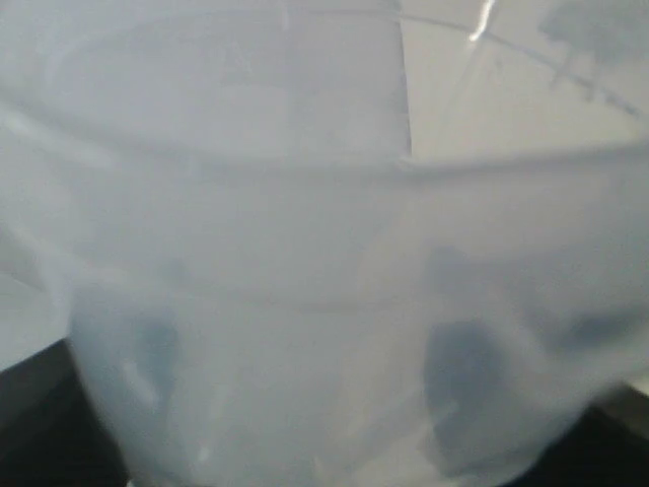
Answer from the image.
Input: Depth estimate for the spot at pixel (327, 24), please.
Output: 47.9 cm
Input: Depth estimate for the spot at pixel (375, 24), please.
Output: 47.9 cm
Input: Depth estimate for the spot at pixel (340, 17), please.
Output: 48.2 cm
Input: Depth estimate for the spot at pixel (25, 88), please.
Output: 40.5 cm
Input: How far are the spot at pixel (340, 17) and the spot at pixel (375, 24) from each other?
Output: 3.5 cm
